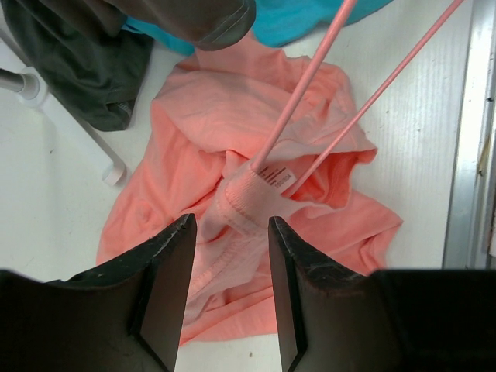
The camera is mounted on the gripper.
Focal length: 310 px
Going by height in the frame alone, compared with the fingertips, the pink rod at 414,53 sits higher.
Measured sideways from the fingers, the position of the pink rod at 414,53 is 18.4 cm right.
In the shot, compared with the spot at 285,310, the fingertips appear higher.
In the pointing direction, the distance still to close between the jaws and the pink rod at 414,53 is 22.8 cm.
